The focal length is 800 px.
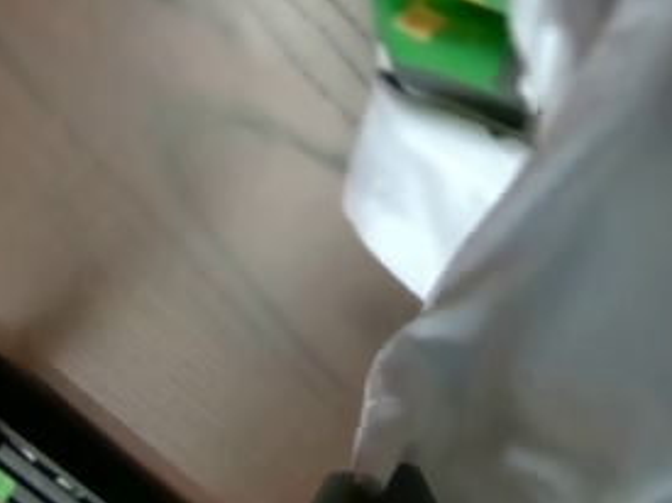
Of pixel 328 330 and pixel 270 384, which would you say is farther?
pixel 270 384

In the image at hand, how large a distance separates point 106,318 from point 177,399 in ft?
0.143

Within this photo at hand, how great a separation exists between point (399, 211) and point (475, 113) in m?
0.033

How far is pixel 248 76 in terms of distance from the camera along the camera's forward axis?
0.776 feet

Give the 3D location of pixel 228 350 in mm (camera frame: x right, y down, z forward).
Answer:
(-40, 37, 301)

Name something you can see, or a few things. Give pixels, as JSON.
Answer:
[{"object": "white fabric", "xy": [626, 267]}]

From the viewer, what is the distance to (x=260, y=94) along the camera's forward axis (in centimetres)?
23.8

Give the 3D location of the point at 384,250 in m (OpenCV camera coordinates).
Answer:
(0.013, 0.000, 0.207)

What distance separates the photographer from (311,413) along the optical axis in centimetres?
30.3

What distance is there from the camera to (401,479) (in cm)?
8.7

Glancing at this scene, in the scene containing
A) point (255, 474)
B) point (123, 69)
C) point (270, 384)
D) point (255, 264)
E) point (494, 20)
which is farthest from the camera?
point (255, 474)

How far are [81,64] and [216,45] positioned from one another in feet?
0.164

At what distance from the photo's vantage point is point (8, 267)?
0.319m

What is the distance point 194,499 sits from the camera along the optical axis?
0.360m

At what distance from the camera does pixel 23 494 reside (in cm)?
37.1

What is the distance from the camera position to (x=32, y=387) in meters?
0.355

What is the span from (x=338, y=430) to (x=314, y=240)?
0.085m

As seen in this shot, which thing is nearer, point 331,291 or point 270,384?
point 331,291
